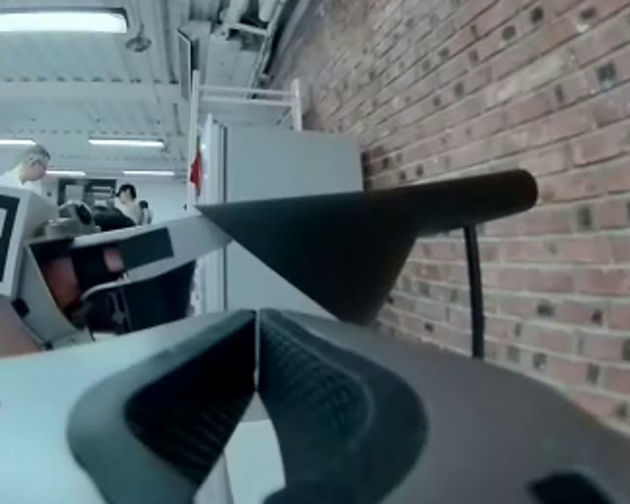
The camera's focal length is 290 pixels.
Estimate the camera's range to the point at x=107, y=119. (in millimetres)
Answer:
2989
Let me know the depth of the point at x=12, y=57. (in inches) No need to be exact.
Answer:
60
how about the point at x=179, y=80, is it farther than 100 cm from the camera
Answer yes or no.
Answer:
Yes
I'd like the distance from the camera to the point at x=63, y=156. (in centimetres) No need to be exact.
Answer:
321
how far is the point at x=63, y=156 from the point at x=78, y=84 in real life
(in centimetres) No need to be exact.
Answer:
153
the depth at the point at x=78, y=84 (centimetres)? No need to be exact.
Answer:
226
